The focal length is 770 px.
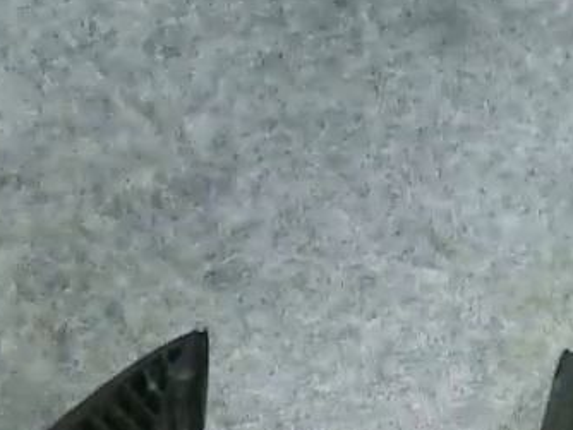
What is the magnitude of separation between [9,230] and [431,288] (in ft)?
0.39

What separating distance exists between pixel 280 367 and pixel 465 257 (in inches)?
2.49

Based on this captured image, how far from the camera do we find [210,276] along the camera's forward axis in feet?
0.71

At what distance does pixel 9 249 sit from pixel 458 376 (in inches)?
5.32

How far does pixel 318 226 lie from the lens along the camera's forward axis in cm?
21.8

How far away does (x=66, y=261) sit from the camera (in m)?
0.21

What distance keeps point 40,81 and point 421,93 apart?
0.331ft

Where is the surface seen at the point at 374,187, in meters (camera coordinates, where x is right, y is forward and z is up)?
(0.025, 0.218, 0.008)

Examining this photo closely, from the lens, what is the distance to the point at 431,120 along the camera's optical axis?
0.21 m

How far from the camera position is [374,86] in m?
0.21

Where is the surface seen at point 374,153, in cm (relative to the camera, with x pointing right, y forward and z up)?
(2.5, 21.6, 1.7)

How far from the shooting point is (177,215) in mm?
213

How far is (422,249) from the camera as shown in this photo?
0.22 m

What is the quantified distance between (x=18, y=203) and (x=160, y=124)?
43mm

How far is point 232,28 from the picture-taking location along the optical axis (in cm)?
20.4

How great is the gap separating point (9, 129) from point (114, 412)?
118 millimetres

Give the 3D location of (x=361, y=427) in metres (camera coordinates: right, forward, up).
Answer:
(0.023, 0.234, -0.065)

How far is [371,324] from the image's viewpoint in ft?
0.74
